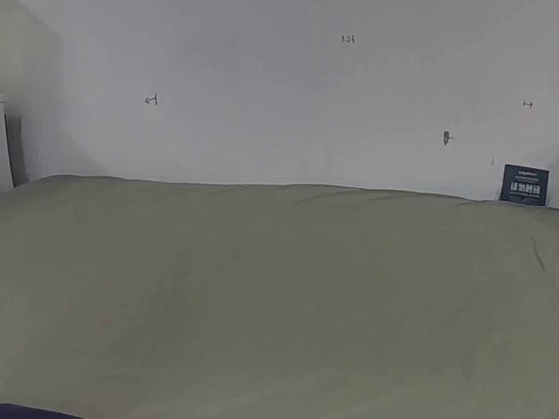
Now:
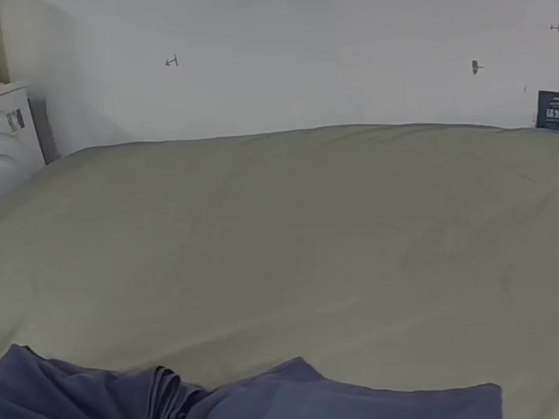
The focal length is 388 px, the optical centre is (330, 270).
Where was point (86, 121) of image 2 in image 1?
[59, 146]
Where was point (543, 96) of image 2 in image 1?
[509, 170]
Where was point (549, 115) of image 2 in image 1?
[513, 188]
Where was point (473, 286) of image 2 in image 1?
[435, 367]
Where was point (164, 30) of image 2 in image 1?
[148, 67]
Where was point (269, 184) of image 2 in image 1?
[238, 243]
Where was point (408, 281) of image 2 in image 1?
[373, 360]
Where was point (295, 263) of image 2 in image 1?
[263, 333]
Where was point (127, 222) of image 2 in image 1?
[94, 266]
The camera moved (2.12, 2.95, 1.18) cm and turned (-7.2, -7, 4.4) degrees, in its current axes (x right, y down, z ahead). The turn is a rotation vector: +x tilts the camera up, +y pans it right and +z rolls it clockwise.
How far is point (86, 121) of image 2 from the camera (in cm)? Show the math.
Match in image 1: (59, 146)
Lens distortion: too large to triangulate
Estimated depth ≈ 123.3 cm
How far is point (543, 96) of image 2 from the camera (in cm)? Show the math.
Match in image 1: (509, 170)
Lens distortion: too large to triangulate
Estimated depth ≈ 105.5 cm
